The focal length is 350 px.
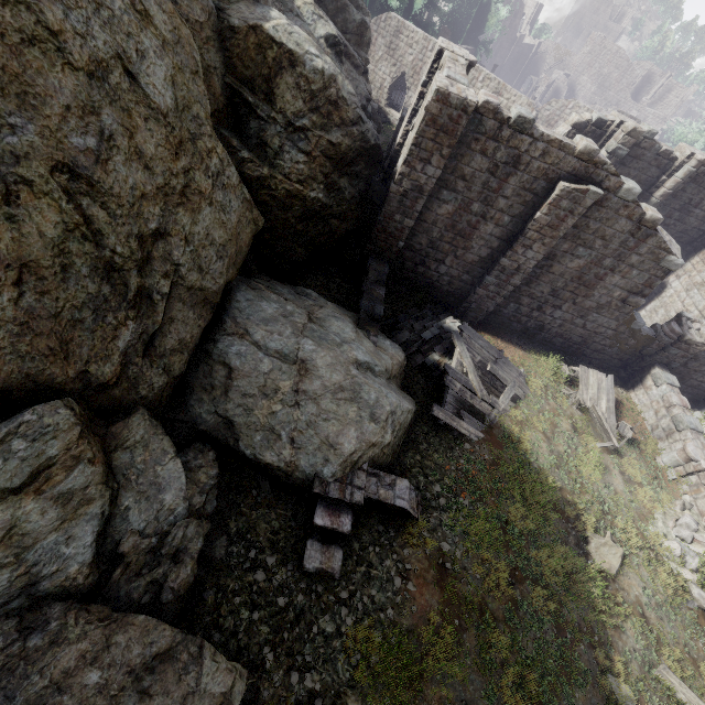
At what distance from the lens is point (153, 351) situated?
300 inches

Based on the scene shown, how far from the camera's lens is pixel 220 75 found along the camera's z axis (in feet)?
30.5

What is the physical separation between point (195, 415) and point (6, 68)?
6.81 meters

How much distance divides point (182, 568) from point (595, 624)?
1052 centimetres

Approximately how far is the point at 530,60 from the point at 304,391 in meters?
91.7

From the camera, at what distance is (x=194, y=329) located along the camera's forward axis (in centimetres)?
865

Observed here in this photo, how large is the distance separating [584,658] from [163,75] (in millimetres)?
16261

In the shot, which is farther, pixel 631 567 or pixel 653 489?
pixel 653 489

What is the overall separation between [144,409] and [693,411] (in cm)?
2455

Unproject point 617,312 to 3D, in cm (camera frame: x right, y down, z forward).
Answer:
(1149, -174, 1529)

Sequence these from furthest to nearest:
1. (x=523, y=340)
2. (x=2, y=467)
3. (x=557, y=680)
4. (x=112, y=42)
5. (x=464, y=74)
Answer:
(x=523, y=340), (x=464, y=74), (x=557, y=680), (x=112, y=42), (x=2, y=467)

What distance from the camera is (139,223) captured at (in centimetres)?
689

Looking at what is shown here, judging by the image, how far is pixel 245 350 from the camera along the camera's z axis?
932cm

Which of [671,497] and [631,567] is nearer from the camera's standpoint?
[631,567]

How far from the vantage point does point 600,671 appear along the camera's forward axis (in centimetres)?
866

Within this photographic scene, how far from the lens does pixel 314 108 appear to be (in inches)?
420

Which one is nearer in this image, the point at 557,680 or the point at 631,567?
the point at 557,680

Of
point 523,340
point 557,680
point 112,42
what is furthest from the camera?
point 523,340

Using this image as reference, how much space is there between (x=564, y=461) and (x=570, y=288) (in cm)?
706

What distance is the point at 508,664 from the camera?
8039mm

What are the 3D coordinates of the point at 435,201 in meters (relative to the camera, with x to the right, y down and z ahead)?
(3.03, -5.52, 12.85)

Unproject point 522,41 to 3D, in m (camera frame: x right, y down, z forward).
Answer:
(31.96, -58.43, 66.19)

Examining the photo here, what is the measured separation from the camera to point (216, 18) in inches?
356
